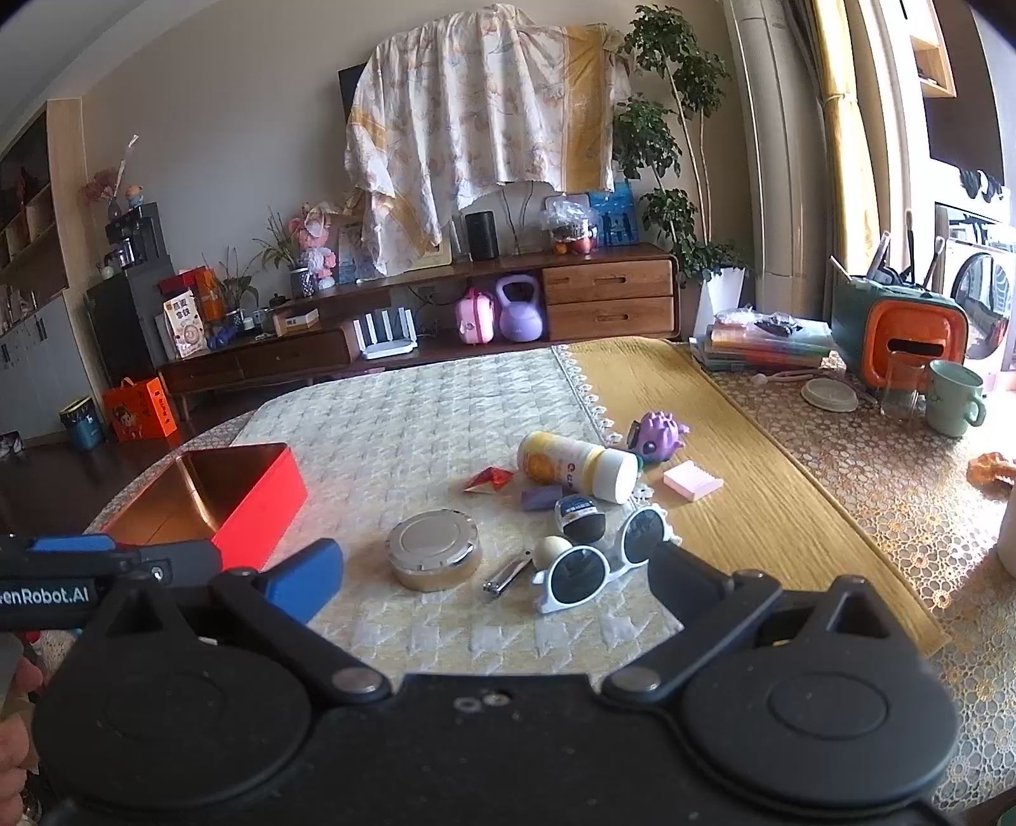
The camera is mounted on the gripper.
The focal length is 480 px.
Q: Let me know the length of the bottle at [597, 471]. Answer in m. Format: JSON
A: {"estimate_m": 0.113}
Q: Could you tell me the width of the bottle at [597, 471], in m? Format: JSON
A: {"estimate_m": 0.043}
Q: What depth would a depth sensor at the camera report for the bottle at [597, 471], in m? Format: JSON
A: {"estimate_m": 0.394}
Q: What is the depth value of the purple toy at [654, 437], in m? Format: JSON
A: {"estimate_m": 0.434}
